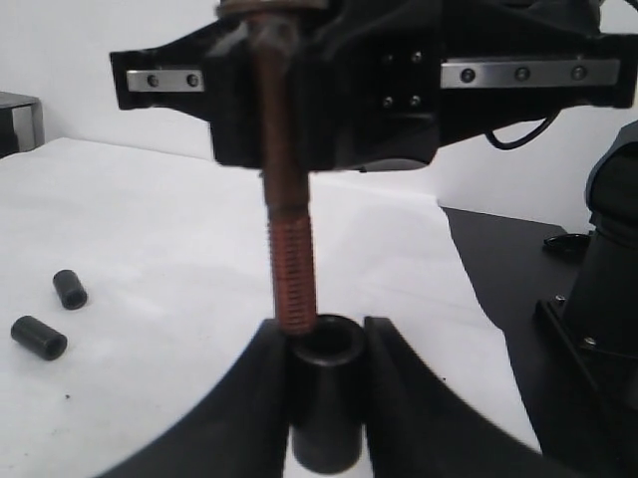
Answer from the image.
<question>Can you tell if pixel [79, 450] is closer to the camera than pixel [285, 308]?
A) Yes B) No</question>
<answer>B</answer>
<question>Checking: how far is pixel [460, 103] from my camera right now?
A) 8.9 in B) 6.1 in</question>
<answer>B</answer>
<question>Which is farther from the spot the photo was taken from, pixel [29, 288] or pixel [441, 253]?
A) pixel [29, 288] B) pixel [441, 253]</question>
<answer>B</answer>
